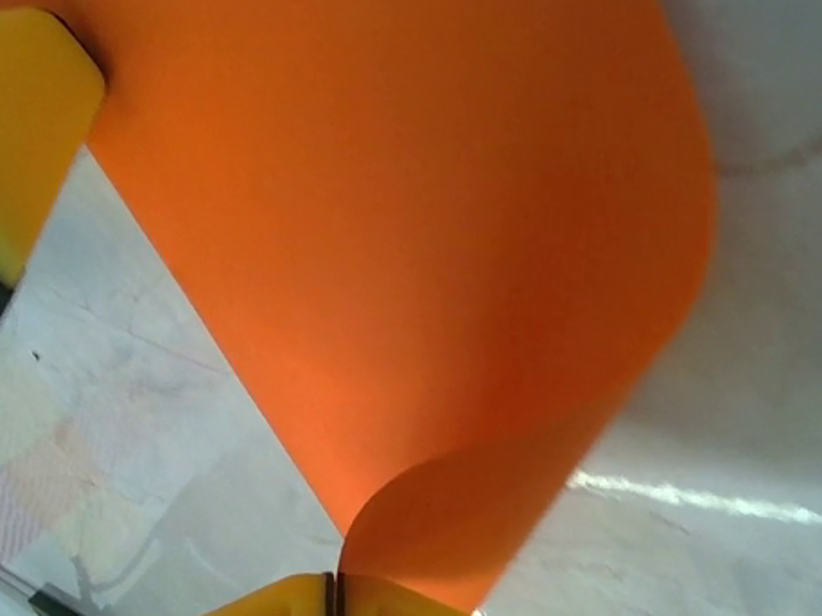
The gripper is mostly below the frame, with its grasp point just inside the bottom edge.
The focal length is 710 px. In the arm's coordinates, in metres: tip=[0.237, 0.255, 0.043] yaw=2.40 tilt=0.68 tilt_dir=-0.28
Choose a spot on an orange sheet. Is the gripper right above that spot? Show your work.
Orange sheet: at (402, 139)
Where the gripper would land: (455, 454)
Gap right in the image ~ -0.013 m
Gap up in the image ~ 0.049 m
Image right, in the arm's axes = (cos(yaw), sin(yaw)) = (cos(2.40), sin(2.40)) = (-0.737, 0.675)
Image up, in the arm's axes = (-sin(yaw), cos(yaw)) = (-0.675, -0.737)
Move = gap right * image right + gap up * image up = -0.013 * (-0.737, 0.675) + 0.049 * (-0.675, -0.737) = (-0.023, -0.045) m
New position = tip + move = (0.237, 0.255) + (-0.023, -0.045) = (0.214, 0.210) m
Distance to move = sqrt((-0.023)**2 + (-0.045)**2) = 0.051 m
Lined up (within 0.02 m)? 0.051 >= 0.02, so no
